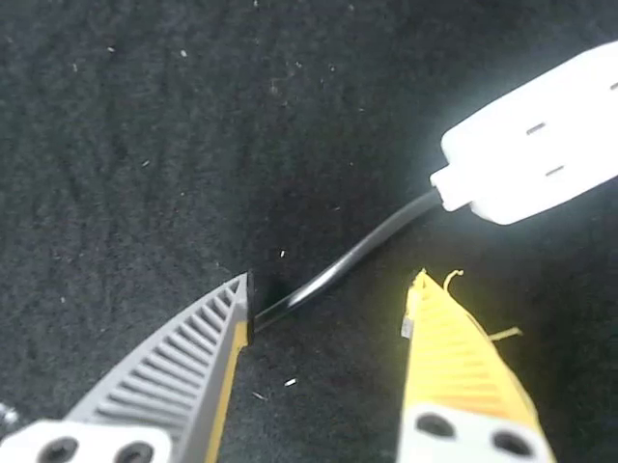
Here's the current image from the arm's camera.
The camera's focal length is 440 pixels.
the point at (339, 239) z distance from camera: 13.4 cm.
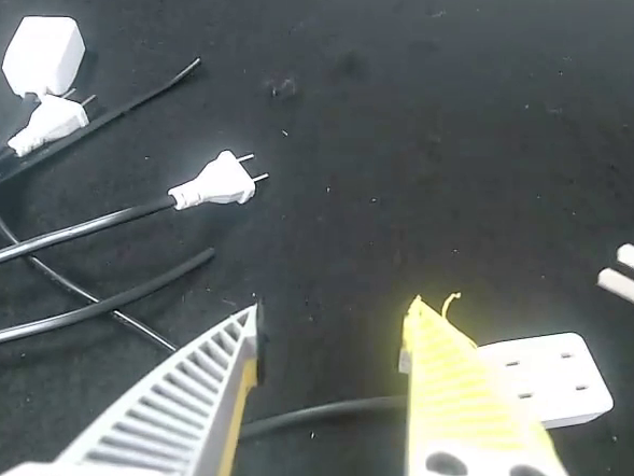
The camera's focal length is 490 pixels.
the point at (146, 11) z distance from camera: 32.8 cm.
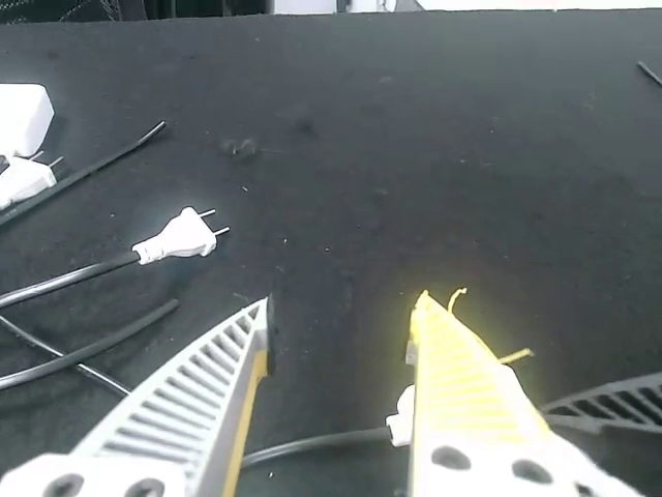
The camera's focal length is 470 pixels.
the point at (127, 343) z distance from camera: 21.0 cm.
